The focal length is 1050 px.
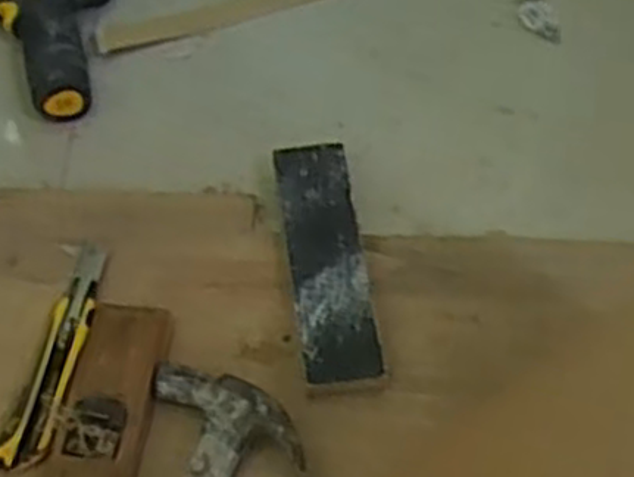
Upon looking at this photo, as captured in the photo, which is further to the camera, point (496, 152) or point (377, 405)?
point (496, 152)

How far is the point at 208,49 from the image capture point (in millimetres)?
953

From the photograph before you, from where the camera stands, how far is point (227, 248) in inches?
32.72

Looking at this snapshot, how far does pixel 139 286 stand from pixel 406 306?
0.680ft

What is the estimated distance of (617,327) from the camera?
763mm

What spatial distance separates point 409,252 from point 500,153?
0.474ft

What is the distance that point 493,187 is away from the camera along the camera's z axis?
2.864ft

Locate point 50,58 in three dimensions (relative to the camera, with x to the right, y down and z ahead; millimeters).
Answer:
(-234, -158, 926)

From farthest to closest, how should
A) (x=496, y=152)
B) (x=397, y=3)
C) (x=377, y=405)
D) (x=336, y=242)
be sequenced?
1. (x=397, y=3)
2. (x=496, y=152)
3. (x=336, y=242)
4. (x=377, y=405)

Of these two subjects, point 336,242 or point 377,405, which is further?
point 336,242

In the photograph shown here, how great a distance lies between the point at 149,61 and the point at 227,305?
0.912ft

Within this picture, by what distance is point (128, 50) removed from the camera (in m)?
0.96

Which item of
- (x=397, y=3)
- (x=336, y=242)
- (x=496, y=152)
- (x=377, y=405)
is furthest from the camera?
(x=397, y=3)

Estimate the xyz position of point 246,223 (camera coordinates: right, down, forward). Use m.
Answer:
(-0.057, -0.012, 0.845)

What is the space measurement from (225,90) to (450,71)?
0.20m

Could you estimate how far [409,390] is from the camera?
738mm

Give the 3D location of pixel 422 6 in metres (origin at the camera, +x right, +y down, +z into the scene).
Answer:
(0.098, -0.215, 0.996)

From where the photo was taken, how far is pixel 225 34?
37.58 inches

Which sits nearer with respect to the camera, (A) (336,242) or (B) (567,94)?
(A) (336,242)

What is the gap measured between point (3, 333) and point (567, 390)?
0.41m

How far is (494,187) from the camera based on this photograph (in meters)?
0.87

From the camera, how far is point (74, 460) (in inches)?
27.33

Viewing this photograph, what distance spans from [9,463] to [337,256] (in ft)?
0.92
